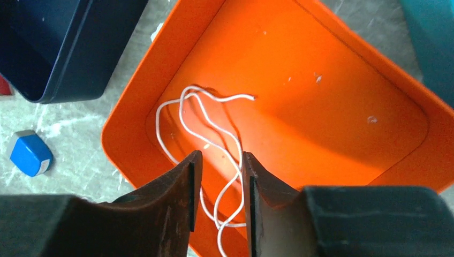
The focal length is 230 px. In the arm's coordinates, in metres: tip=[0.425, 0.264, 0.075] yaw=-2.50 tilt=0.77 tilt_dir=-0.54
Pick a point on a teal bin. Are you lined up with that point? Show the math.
Teal bin: at (429, 13)
Going straight down, the gripper lands at: (248, 137)
Gap right in the image: about 0.113 m
Gap up in the image: about 0.086 m
Image right, in the arm's axes = (cos(yaw), sin(yaw)) = (cos(-2.50), sin(-2.50)) = (-0.801, -0.598)
Image up, in the arm's axes = (-sin(yaw), cos(yaw)) = (0.598, -0.801)
Move = gap right * image right + gap up * image up = 0.113 * (-0.801, -0.598) + 0.086 * (0.598, -0.801) = (-0.039, -0.136) m
New position = tip + move = (0.425, 0.264) + (-0.039, -0.136) = (0.386, 0.128) m
Length of the move = sqrt((-0.039)^2 + (-0.136)^2) = 0.141 m
Lined up (within 0.02 m)? 0.141 >= 0.02, so no
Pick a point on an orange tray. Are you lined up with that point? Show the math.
Orange tray: at (344, 124)
Going straight down, the gripper lands at: (248, 137)
Gap right in the image: about 0.076 m
Gap up in the image: about 0.015 m
Image right, in the arm's axes = (cos(yaw), sin(yaw)) = (cos(-2.50), sin(-2.50)) = (-0.801, -0.598)
Image up, in the arm's axes = (-sin(yaw), cos(yaw)) = (0.598, -0.801)
Move = gap right * image right + gap up * image up = 0.076 * (-0.801, -0.598) + 0.015 * (0.598, -0.801) = (-0.052, -0.057) m
New position = tip + move = (0.425, 0.264) + (-0.052, -0.057) = (0.373, 0.207) m
Length of the move = sqrt((-0.052)^2 + (-0.057)^2) = 0.077 m
Lined up (within 0.02 m)? 0.077 >= 0.02, so no
